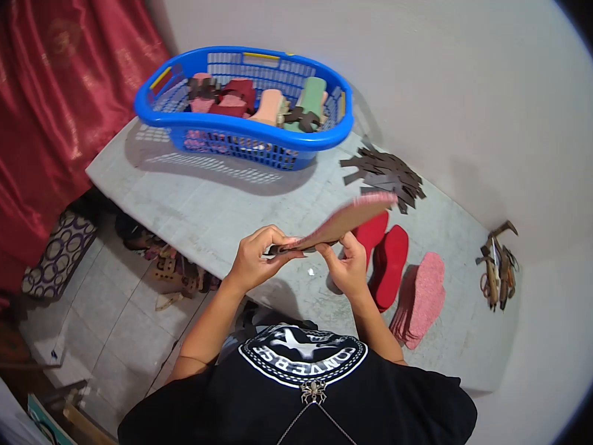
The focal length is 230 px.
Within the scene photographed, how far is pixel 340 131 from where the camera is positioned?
19.79 inches

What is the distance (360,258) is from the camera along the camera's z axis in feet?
1.013

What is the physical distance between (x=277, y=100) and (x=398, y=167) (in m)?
0.471

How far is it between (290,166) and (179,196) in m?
0.329

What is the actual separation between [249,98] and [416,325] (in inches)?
31.25

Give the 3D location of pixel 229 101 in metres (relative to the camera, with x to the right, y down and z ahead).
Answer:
(-0.199, -0.368, 0.603)

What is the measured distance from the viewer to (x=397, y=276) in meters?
0.537

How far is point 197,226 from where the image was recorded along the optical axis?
0.556 metres

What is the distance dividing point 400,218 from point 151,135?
903mm

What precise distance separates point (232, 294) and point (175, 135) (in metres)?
0.600

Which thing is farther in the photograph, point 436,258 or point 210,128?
point 436,258

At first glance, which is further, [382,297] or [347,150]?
[347,150]

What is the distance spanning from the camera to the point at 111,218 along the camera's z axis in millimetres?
1066

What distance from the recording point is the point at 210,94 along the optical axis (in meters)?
0.570

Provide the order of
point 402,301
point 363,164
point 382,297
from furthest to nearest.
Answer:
point 363,164
point 402,301
point 382,297

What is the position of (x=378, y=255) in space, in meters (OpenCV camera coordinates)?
(0.227, 0.091, 0.599)

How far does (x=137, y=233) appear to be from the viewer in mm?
994

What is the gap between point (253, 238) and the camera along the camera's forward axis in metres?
0.281

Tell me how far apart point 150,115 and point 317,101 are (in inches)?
17.79

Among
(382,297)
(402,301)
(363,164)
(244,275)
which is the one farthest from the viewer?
(363,164)

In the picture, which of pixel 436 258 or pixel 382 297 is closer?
pixel 382 297

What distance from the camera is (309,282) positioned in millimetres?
567

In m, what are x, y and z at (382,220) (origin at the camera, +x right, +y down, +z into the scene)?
(0.243, -0.006, 0.611)
